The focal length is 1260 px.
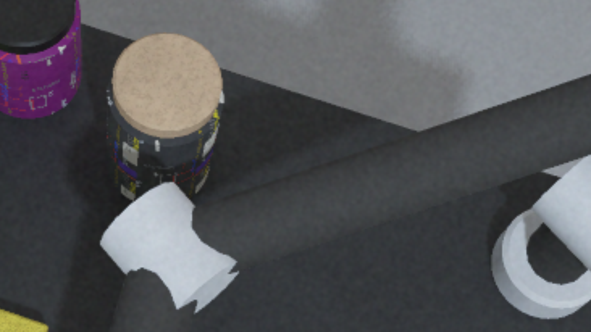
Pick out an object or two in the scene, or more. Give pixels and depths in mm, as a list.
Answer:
- jar (162, 115): 830 mm

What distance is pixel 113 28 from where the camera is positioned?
1.778 metres

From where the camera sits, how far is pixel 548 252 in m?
0.906

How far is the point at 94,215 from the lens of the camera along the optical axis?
941 mm

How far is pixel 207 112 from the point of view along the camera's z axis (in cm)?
83.6

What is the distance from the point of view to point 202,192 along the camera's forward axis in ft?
3.153

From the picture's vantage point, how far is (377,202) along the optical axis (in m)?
0.764

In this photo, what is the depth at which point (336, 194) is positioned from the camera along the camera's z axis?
76.2 centimetres

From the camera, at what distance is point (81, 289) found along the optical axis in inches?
36.07
